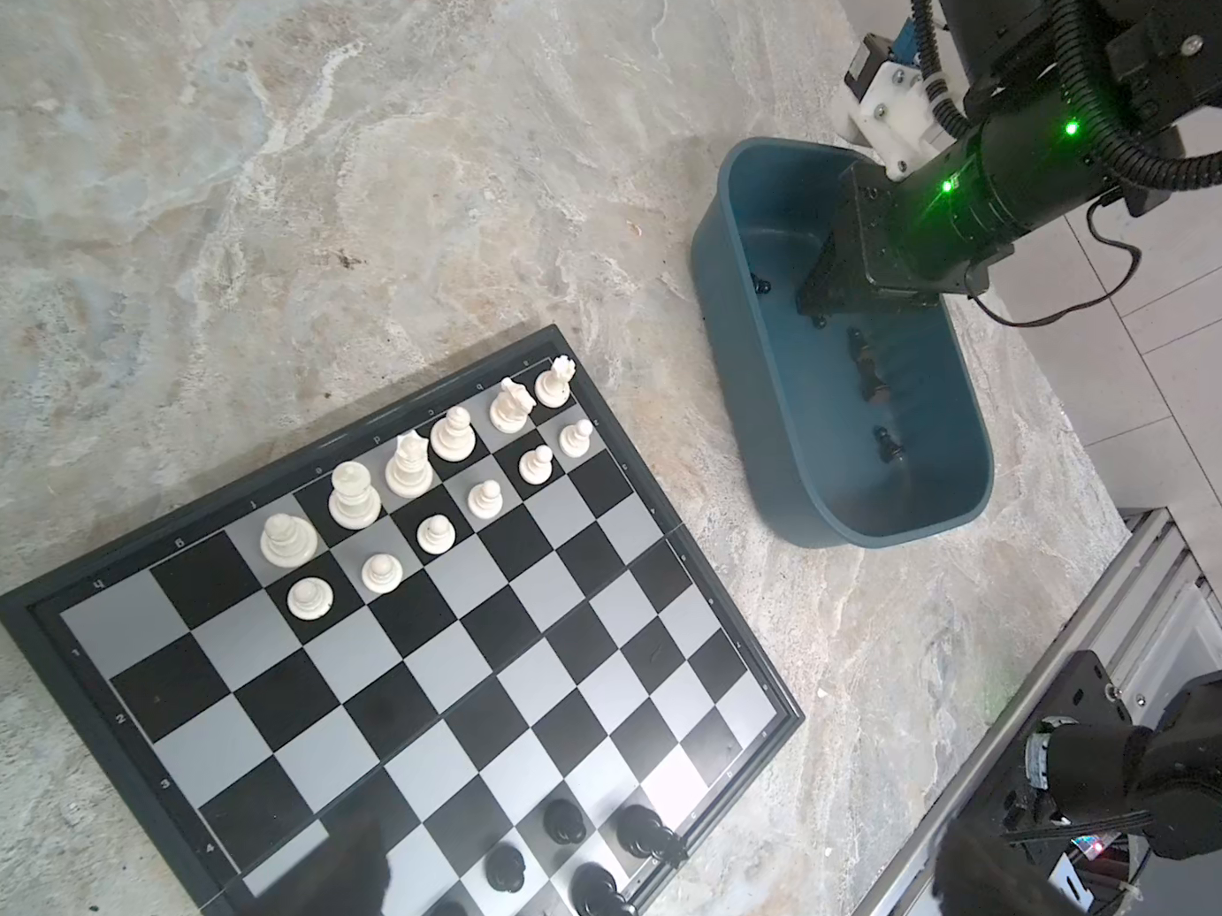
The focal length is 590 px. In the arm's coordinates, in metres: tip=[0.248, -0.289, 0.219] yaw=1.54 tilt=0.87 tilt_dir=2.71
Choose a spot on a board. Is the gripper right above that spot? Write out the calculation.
Board: pixel (559, 666)
Where the gripper would land: (469, 769)
Gap right in the picture ≈ 0.038 m
Gap up in the picture ≈ 0.041 m
Picture right, in the arm's axes = (cos(yaw), sin(yaw)) = (cos(1.54), sin(1.54)) = (0.031, 1.000)
Picture up, in the arm's axes = (-sin(yaw), cos(yaw)) = (-1.000, 0.031)
Move = gap right * picture right + gap up * picture up = 0.038 * (0.031, 1.000) + 0.041 * (-1.000, 0.031) = (-0.040, 0.039) m
New position = tip + move = (0.248, -0.289) + (-0.040, 0.039) = (0.208, -0.250) m
Length of the move = sqrt((-0.040)^2 + 0.039^2) = 0.056 m
Lined up (within 0.02 m)? 0.056 >= 0.02, so no
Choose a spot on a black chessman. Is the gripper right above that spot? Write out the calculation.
Black chessman: pixel (599, 902)
Where the gripper would land: (469, 769)
Gap right in the picture ≈ 0.059 m
Gap up in the picture ≈ -0.052 m
Picture right, in the arm's axes = (cos(yaw), sin(yaw)) = (cos(1.54), sin(1.54)) = (0.031, 1.000)
Picture up, in the arm's axes = (-sin(yaw), cos(yaw)) = (-1.000, 0.031)
Move = gap right * picture right + gap up * picture up = 0.059 * (0.031, 1.000) + (-0.052) * (-1.000, 0.031) = (0.054, 0.057) m
New position = tip + move = (0.248, -0.289) + (0.054, 0.057) = (0.302, -0.232) m
Length of the move = sqrt(0.054^2 + 0.057^2) = 0.079 m
Lined up (within 0.02 m)? 0.079 >= 0.02, so no
